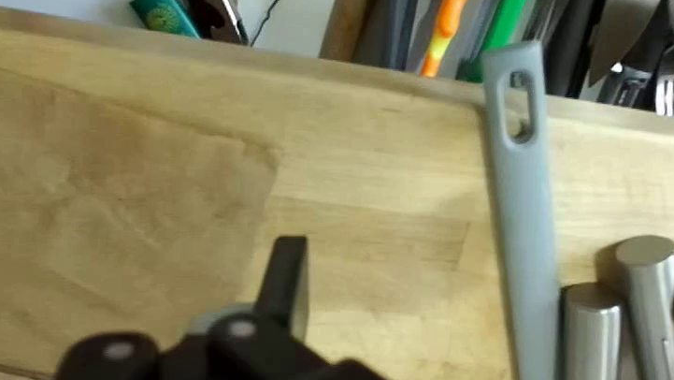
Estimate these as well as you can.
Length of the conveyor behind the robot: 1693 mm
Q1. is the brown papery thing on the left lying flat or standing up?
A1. Lying flat

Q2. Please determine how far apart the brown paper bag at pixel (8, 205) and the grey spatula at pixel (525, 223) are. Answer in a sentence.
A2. Taking depth into account, the brown paper bag at pixel (8, 205) and the grey spatula at pixel (525, 223) are 183 millimeters apart.

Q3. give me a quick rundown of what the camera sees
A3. A pale wooden surface with a flat brown paper-like item on the left and a grey handle with a slot in its end on the right, next to some shiny metal cylindrical ends. Assorted utensils and tools are packed along the top edge, and black gripper parts show at the bottom.

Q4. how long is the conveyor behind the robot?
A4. 1693 mm

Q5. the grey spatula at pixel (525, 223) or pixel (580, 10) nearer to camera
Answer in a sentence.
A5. Weighing the grey spatula at pixel (525, 223) against pixel (580, 10) for camera distance, the nearer is the grey spatula at pixel (525, 223).

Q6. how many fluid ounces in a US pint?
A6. 16 fluid ounces

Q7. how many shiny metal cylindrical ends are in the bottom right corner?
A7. There are two.

